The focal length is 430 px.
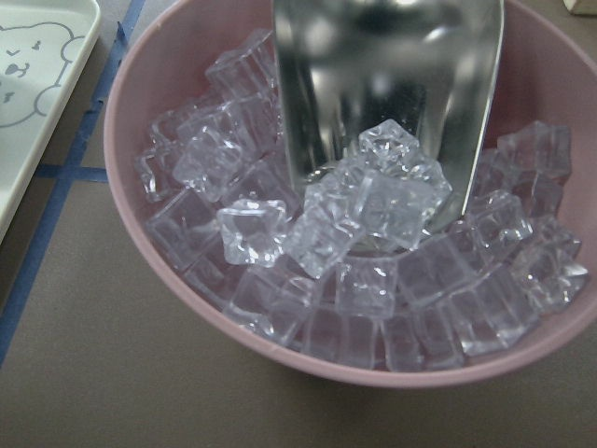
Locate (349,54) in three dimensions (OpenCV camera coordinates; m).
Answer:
(0.024, -0.081, 0.203)

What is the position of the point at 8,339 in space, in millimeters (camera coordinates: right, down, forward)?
(-139, 54, 207)

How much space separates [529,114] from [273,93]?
0.125 meters

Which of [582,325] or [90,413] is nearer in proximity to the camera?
[582,325]

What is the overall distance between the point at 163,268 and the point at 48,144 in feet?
0.615

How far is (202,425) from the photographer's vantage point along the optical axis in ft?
0.634

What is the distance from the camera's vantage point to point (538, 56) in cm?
20.2

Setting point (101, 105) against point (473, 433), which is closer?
point (473, 433)

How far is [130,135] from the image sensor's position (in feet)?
0.551

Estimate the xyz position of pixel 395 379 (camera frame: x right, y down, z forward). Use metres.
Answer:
(0.027, 0.042, 0.119)

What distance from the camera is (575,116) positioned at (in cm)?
19.2

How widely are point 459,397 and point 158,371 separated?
0.467ft

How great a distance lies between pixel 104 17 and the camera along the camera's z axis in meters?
0.326

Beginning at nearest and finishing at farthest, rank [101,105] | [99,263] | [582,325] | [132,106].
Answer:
1. [582,325]
2. [132,106]
3. [99,263]
4. [101,105]

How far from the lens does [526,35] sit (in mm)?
204

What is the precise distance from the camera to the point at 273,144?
0.206 metres

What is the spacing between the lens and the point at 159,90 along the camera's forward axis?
0.622 ft

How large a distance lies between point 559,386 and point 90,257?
0.245m

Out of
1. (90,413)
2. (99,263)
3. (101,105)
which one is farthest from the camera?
(101,105)

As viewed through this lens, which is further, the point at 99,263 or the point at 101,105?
the point at 101,105

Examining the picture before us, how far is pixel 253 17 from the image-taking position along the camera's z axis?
0.220 m

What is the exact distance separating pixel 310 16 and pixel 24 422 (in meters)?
0.222

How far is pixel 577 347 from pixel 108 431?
0.229m
